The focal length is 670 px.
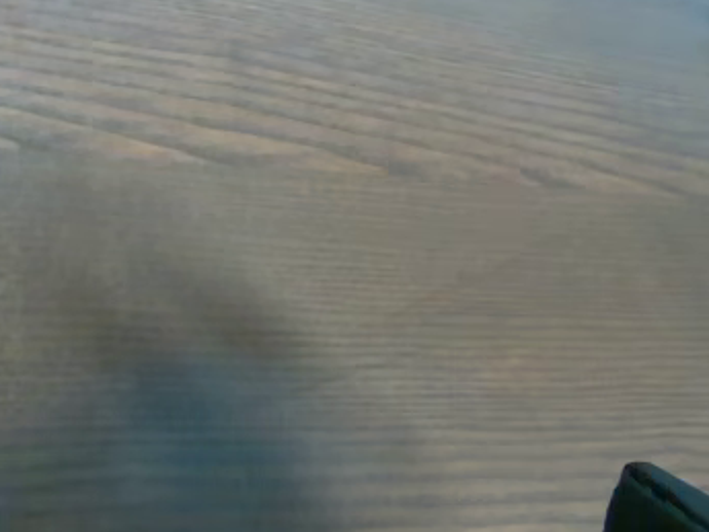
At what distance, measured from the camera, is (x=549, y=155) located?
1.217ft

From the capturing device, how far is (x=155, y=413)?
0.215 meters

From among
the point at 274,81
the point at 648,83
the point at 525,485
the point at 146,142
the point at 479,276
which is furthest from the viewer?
the point at 648,83

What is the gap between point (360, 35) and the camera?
14.64 inches

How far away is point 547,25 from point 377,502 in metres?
0.349

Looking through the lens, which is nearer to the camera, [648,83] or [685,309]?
[685,309]

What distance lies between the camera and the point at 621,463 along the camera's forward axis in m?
0.274

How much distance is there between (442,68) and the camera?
382 mm

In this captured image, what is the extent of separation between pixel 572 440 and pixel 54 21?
29.0cm

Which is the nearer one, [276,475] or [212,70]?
[276,475]

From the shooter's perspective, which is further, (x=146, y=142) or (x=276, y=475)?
(x=146, y=142)

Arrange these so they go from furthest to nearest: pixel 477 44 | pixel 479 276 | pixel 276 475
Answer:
pixel 477 44
pixel 479 276
pixel 276 475

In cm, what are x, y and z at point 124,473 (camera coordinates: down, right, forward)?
(6.4, -7.2, 20.2)

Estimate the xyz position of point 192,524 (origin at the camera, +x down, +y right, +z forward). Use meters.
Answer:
(0.079, -0.050, 0.201)

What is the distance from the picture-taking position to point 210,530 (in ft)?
0.663

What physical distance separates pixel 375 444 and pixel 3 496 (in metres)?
0.121

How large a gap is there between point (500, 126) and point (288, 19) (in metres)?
0.129

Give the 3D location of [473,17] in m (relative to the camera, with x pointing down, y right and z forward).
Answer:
(-0.156, 0.074, 0.425)

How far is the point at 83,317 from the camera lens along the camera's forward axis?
22.4cm

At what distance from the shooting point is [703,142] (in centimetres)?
43.4

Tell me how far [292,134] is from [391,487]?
16.3cm

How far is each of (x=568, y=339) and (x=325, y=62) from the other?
182 millimetres

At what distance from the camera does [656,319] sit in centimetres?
32.8
